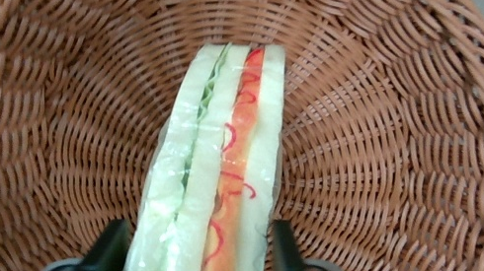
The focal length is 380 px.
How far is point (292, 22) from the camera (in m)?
0.212
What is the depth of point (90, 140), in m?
0.232
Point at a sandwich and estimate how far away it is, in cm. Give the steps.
Pixel: (221, 159)
Edges: (145, 188), (272, 207)
Span in the image = sqrt((272 - 145)**2 + (207 - 188)**2) = 128 px
Real span ~ 5.1 cm
Depth = focal length * real span / span in the image = 380 * 5.1 / 128 = 15.1 cm
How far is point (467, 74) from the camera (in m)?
0.174
